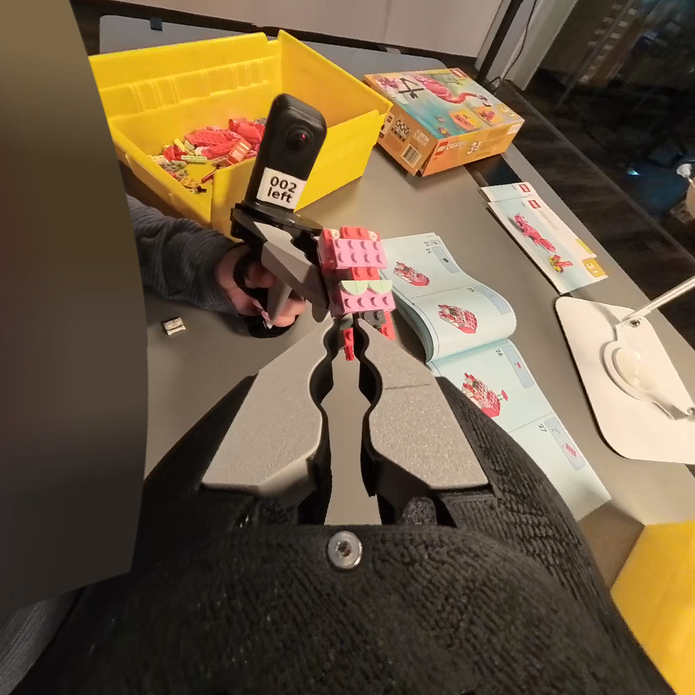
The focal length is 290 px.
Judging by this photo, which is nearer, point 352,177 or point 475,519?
point 475,519

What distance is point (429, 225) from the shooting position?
0.451 metres

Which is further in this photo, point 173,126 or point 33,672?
point 173,126

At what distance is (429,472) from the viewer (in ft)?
0.219

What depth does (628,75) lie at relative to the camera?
2861mm

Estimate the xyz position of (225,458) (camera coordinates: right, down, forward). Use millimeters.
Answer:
(-29, 27, 70)

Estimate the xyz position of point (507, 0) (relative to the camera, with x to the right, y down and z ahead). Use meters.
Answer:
(1.368, -2.967, 2.496)

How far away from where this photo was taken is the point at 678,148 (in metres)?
2.789

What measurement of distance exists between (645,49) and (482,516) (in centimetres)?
474.7

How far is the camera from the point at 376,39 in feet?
8.056

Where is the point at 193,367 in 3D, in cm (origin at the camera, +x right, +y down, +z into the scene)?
(-14.7, 1.9, 27.9)

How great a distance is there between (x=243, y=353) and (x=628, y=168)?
369.5 centimetres

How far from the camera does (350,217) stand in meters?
0.421

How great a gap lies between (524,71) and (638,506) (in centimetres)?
389.5

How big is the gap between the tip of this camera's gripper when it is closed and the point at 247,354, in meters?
0.176

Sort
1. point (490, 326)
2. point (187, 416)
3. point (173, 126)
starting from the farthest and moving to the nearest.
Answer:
point (173, 126) → point (490, 326) → point (187, 416)

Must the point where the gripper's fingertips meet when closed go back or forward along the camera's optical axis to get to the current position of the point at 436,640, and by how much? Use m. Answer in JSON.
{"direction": "back", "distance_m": 0.113}

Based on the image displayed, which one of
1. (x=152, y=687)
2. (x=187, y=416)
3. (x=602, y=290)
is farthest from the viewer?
(x=602, y=290)

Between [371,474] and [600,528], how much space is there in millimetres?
350

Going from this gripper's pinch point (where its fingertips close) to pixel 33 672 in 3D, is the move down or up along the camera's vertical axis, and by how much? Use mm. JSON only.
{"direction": "down", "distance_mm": 60}

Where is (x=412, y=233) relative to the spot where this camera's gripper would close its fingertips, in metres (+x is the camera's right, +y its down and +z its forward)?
(0.097, -0.157, 0.281)

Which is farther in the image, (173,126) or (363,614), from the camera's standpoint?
(173,126)

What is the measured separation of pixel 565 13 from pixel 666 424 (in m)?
3.791

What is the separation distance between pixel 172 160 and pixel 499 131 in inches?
21.85

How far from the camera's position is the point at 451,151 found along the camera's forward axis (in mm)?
490

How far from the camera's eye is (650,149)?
2659mm

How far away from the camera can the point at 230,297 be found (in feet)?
0.931
